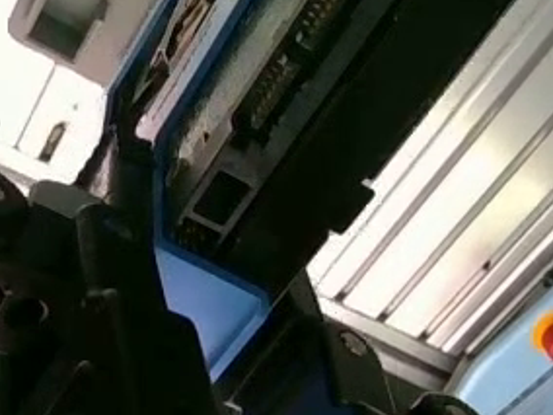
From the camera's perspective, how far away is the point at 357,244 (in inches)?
22.27

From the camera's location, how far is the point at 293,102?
124 millimetres

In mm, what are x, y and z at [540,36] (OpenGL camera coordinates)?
(158, 104, -512)

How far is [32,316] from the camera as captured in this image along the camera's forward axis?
109mm

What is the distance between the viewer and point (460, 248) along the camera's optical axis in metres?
0.581

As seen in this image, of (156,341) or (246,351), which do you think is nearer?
(156,341)

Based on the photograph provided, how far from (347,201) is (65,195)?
0.149ft

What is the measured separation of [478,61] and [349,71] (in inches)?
16.38

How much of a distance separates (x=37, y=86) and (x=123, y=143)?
353 mm

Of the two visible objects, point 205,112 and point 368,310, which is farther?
point 368,310

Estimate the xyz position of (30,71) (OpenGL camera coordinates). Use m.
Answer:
(-0.153, 0.086, -0.471)

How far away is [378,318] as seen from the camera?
1.980 feet

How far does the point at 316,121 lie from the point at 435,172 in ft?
1.433

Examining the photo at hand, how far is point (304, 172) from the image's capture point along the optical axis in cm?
12.5

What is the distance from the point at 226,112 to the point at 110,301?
0.151ft

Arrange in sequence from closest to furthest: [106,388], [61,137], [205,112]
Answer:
[106,388], [205,112], [61,137]

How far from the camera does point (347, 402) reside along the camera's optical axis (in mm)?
114

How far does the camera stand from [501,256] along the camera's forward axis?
590 mm

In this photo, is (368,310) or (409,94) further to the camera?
(368,310)

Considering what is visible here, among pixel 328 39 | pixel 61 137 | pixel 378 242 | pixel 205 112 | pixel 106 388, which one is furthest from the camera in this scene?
pixel 378 242

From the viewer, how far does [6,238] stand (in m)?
0.105

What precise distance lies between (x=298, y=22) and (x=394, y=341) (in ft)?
1.694

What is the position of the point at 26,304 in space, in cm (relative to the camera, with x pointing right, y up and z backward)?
(-3.6, -1.4, -10.8)
